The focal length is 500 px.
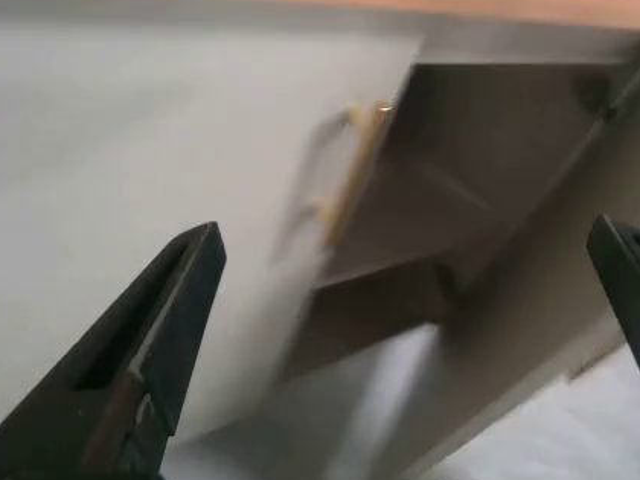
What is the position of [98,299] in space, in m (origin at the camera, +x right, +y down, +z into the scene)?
(-0.153, 0.042, 0.361)

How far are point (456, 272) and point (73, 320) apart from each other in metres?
0.67

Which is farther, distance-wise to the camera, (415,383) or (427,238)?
(415,383)

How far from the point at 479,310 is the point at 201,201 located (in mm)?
613

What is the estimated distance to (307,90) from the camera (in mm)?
312

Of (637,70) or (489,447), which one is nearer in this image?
(637,70)

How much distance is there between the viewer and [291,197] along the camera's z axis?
38.6cm

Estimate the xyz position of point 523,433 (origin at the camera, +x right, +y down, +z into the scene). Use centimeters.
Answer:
(41.7, 39.7, 96.5)

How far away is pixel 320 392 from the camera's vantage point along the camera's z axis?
35.77 inches

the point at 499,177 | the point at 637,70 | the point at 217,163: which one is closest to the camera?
the point at 217,163

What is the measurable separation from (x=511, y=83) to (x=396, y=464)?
2.184ft

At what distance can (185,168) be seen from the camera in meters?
0.31

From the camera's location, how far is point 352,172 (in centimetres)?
40.7

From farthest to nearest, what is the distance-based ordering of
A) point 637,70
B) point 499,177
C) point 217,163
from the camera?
point 499,177
point 637,70
point 217,163

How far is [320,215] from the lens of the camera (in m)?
0.43

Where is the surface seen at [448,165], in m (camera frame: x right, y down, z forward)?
(0.211, -0.122, 0.799)

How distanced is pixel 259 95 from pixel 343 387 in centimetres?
73.2

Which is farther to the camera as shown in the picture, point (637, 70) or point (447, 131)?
point (447, 131)

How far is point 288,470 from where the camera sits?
811 millimetres

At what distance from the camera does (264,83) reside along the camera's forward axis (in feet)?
0.96

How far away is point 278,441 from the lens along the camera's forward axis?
2.734ft

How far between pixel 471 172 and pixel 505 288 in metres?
0.20

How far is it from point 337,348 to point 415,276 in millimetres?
239
